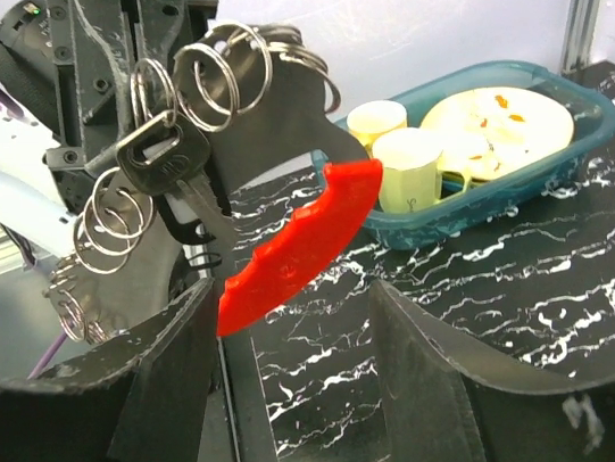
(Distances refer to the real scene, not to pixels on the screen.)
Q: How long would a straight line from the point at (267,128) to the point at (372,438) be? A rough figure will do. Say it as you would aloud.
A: thirty-eight centimetres
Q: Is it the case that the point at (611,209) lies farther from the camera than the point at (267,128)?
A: yep
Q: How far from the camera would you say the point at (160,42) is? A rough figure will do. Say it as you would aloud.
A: sixteen centimetres
